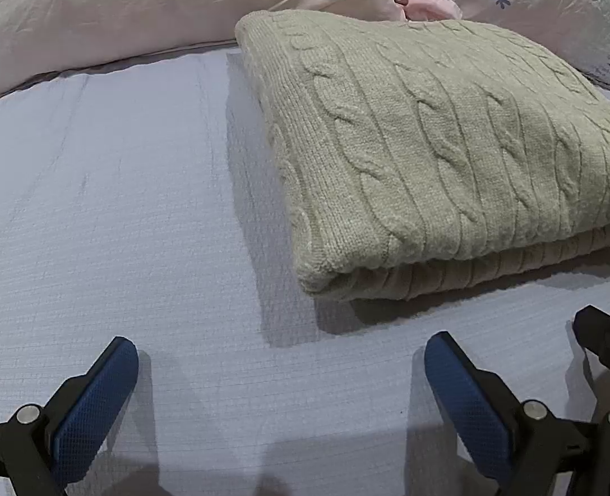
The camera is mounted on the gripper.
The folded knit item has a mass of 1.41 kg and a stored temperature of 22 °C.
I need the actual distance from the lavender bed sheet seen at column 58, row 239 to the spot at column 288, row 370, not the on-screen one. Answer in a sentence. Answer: That's roughly 120mm.
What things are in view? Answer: A folded cable-knit item, a pale sheet, some pillows or bedding at the back, and gripper fingers are in view.
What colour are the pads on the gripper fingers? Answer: The pads on the gripper fingers are dark blue.
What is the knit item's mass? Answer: The folded knit item's mass is 1.41 kg.
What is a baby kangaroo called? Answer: A baby kangaroo is called a joey.
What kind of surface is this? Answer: It looks like a bed covered with a pale sheet.
